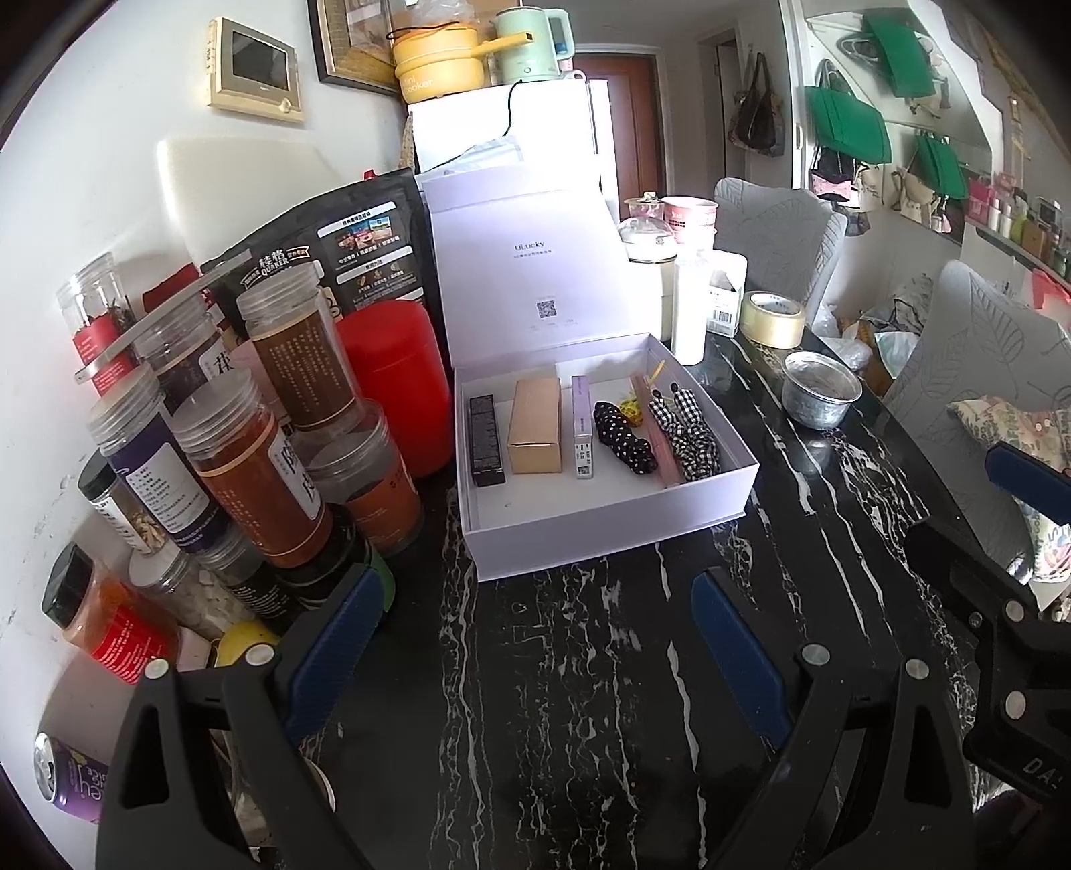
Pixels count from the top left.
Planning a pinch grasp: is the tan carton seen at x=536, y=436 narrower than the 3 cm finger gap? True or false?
False
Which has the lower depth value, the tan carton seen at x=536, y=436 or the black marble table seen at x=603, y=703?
The black marble table is closest.
